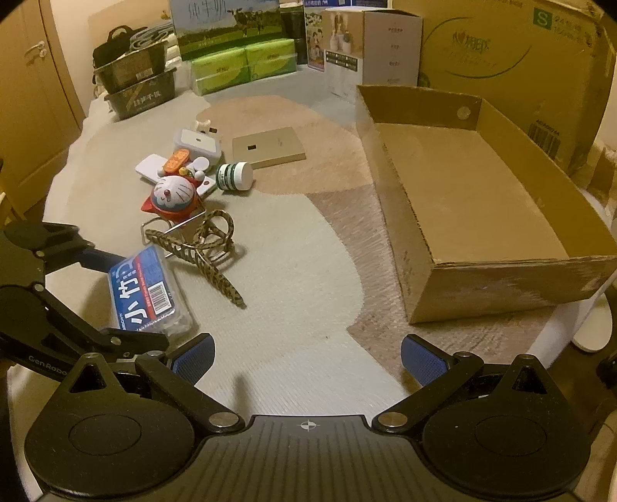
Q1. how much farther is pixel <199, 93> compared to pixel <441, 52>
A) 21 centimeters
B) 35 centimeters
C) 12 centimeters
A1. A) 21 centimeters

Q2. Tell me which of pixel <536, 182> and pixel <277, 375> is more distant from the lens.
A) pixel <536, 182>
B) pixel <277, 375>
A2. A) pixel <536, 182>

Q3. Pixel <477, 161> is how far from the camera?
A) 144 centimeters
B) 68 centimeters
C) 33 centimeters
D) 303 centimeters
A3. C) 33 centimeters

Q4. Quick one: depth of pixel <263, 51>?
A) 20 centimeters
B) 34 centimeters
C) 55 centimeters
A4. C) 55 centimeters

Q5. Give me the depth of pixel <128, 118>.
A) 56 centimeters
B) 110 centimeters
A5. A) 56 centimeters

